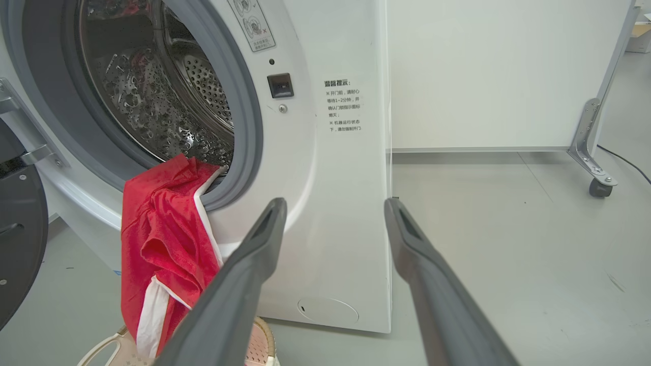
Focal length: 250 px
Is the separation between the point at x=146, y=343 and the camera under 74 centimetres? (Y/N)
Y
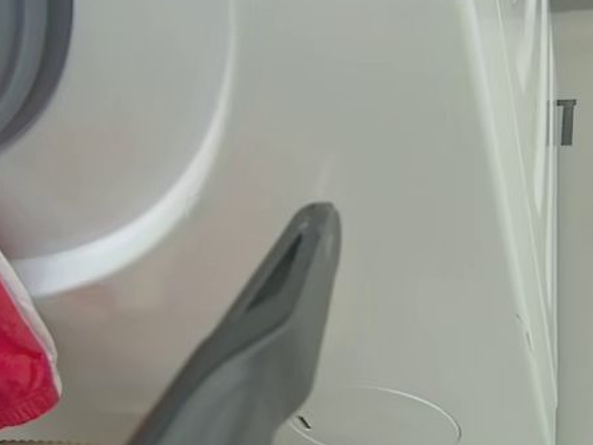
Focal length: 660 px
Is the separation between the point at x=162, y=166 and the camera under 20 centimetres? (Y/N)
N
